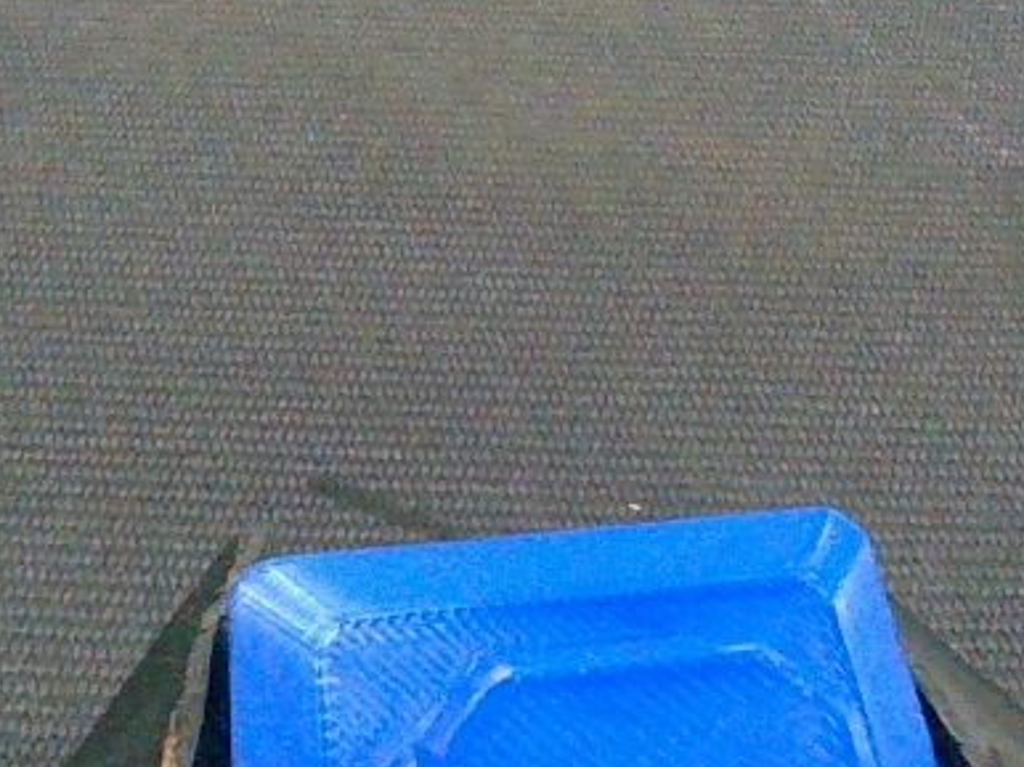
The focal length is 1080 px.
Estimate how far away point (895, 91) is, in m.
0.188
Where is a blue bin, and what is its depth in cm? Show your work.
Position in the image: (624, 736)
Opposite edges: (234, 728), (924, 728)
Apparent size = 924 - 234 = 690 px
Actual size ≈ 4.7 cm
Depth = focal length · actual size / apparent size = 1080 · 4.7 / 690 = 7.4 cm
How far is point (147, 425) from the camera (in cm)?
15.3
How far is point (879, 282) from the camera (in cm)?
16.6
